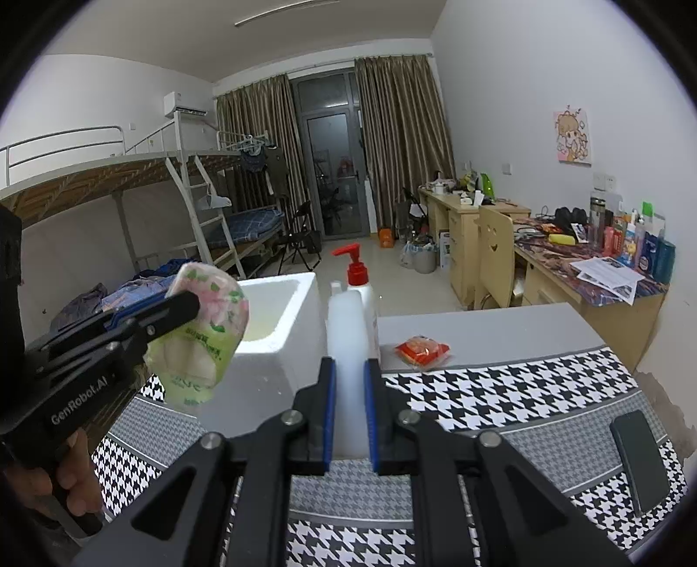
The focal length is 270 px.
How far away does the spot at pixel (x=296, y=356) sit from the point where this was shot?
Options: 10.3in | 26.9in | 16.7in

10.3in

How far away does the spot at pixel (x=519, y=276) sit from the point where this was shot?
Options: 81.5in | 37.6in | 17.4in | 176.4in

37.6in

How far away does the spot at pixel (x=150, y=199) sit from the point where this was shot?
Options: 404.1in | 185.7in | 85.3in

85.3in

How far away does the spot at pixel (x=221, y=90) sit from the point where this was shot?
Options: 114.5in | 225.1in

114.5in

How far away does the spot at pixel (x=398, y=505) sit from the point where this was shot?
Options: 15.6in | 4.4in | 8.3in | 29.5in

8.3in

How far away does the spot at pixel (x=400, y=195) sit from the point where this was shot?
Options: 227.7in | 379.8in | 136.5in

136.5in

